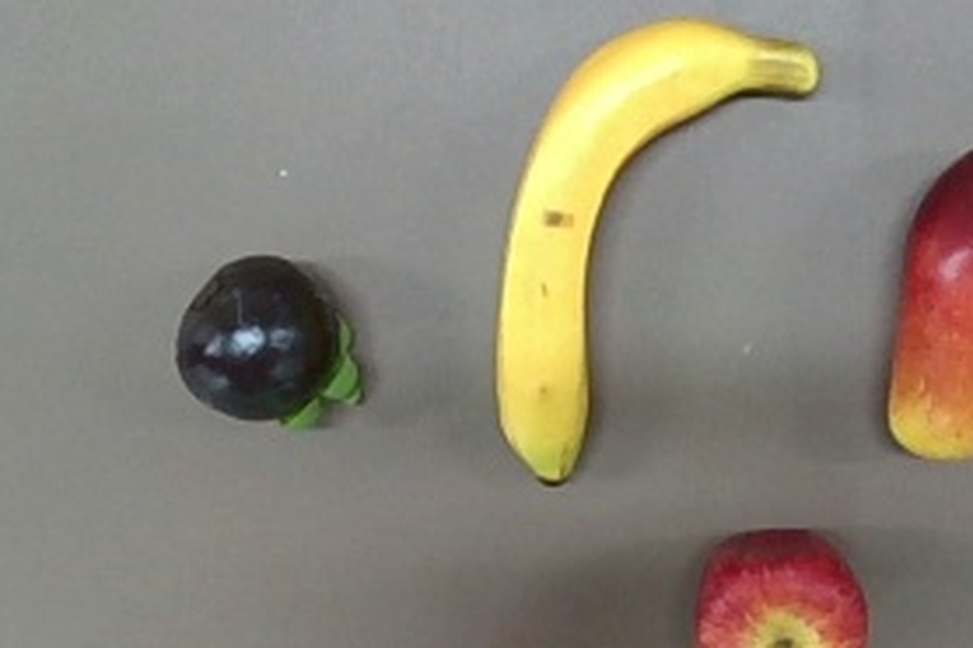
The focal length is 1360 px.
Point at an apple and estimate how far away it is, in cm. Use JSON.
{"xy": [778, 621], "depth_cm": 49.6}
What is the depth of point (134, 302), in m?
0.549
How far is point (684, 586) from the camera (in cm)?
55.7
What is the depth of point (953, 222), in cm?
47.2
